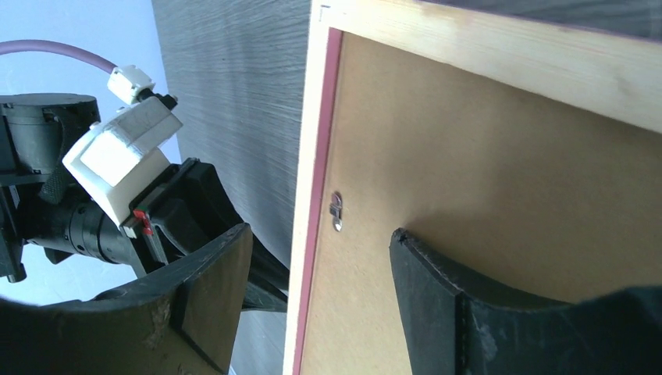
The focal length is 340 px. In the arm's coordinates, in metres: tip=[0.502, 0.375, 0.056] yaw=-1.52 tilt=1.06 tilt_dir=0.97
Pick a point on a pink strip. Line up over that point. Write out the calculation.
Pink strip: at (334, 33)
Going straight down, the gripper lands at: (367, 218)
Offset right in the image ≈ -0.018 m
Offset up in the image ≈ 0.084 m
Image right, in the arm's axes = (cos(yaw), sin(yaw)) = (cos(-1.52), sin(-1.52)) = (0.051, -0.999)
Image up, in the arm's axes = (-sin(yaw), cos(yaw)) = (0.999, 0.051)
Move = offset right · image right + offset up · image up = -0.018 · (0.051, -0.999) + 0.084 · (0.999, 0.051) = (0.083, 0.022) m
Goal = tip + move = (0.502, 0.375) + (0.083, 0.022) = (0.585, 0.397) m
Length of the move = √(0.083² + 0.022²) = 0.086 m
Lined up already (within 0.02 m)? 0.086 ≥ 0.02, so no
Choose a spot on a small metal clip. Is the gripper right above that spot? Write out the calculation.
Small metal clip: at (336, 201)
Going straight down, the gripper lands at: (367, 218)
Offset right in the image ≈ -0.024 m
Offset up in the image ≈ 0.002 m
Image right, in the arm's axes = (cos(yaw), sin(yaw)) = (cos(-1.52), sin(-1.52)) = (0.051, -0.999)
Image up, in the arm's axes = (-sin(yaw), cos(yaw)) = (0.999, 0.051)
Move = offset right · image right + offset up · image up = -0.024 · (0.051, -0.999) + 0.002 · (0.999, 0.051) = (0.001, 0.024) m
Goal = tip + move = (0.502, 0.375) + (0.001, 0.024) = (0.503, 0.399) m
Length of the move = √(0.001² + 0.024²) = 0.024 m
Lined up (within 0.02 m)? 0.024 ≥ 0.02, so no
